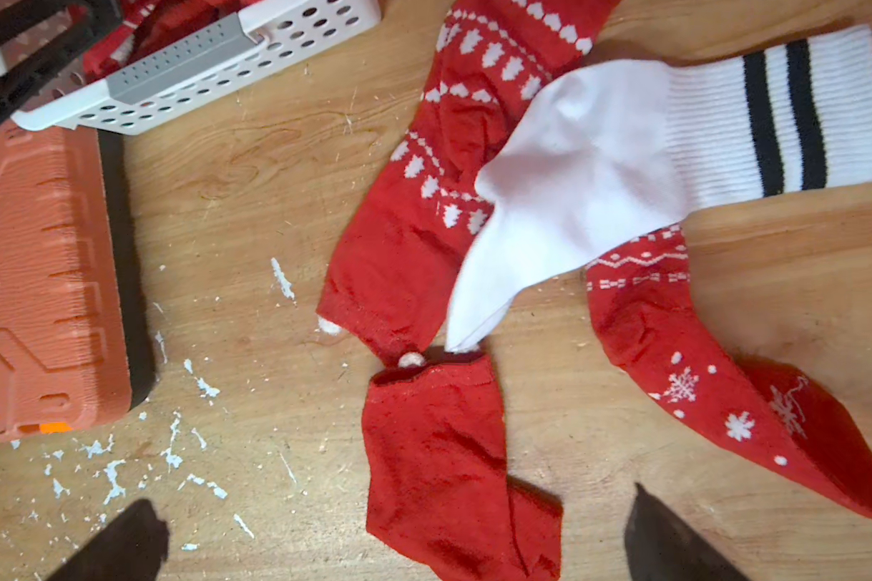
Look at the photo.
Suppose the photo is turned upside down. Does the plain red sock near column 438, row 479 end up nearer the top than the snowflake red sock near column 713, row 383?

Yes.

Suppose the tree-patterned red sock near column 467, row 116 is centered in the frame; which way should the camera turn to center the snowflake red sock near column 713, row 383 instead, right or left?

Right.

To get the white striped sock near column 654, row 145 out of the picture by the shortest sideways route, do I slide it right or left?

Right.

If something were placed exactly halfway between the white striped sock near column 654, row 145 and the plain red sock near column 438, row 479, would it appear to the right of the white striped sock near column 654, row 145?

No.

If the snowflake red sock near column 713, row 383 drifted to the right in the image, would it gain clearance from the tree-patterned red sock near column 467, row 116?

Yes.

